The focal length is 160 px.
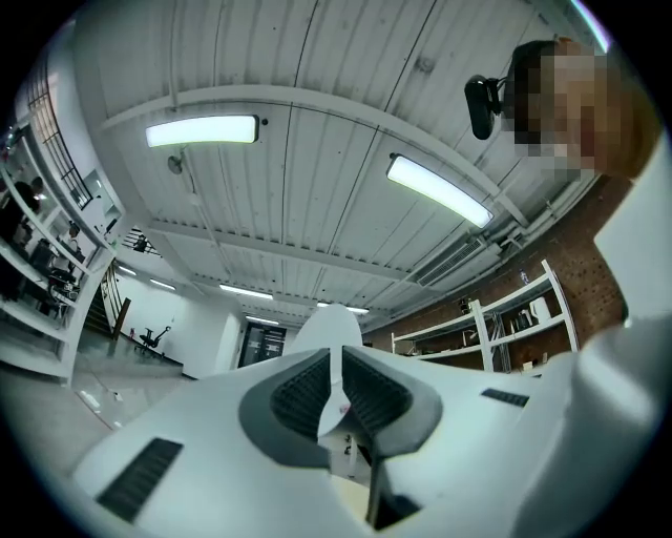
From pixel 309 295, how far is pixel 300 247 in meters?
2.062

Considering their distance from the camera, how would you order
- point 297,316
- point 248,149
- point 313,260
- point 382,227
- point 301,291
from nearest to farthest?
point 248,149 → point 382,227 → point 313,260 → point 301,291 → point 297,316

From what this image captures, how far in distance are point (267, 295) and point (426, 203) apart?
3.405 metres

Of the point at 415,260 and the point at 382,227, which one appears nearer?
the point at 382,227

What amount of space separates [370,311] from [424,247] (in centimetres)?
298.8

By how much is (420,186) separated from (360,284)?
258.8 cm

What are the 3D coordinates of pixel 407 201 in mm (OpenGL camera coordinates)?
(843, 799, -1710)

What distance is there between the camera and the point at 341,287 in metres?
3.732

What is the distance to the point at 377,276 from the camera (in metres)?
2.802

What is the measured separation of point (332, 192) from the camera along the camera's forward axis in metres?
1.709

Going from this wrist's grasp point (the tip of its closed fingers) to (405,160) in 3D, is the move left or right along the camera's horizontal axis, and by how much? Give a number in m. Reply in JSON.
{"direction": "right", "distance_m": 0.507}

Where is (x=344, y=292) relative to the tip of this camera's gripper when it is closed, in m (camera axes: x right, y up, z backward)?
(0.207, -0.547, -3.875)

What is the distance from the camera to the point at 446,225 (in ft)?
6.358

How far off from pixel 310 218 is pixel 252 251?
1.104m

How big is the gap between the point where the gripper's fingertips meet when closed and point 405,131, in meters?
1.532

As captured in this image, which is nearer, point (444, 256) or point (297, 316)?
point (444, 256)

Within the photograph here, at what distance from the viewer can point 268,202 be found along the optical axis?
183.9cm

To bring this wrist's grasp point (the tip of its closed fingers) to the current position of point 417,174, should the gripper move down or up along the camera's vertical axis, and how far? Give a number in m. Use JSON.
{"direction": "up", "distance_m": 0.793}

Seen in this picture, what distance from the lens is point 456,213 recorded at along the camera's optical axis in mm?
1747

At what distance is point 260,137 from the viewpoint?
117.0cm

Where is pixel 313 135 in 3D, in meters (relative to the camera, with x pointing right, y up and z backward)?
(-0.206, 1.204, -1.180)

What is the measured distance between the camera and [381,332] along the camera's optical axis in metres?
5.378

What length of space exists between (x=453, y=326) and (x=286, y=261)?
3.201 metres

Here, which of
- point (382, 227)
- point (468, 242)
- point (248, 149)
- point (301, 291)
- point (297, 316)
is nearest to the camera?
point (248, 149)

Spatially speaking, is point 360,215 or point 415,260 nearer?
point 360,215

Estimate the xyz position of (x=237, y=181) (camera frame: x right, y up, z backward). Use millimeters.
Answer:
(-1161, 1035, -1570)

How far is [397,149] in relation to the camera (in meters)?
1.237
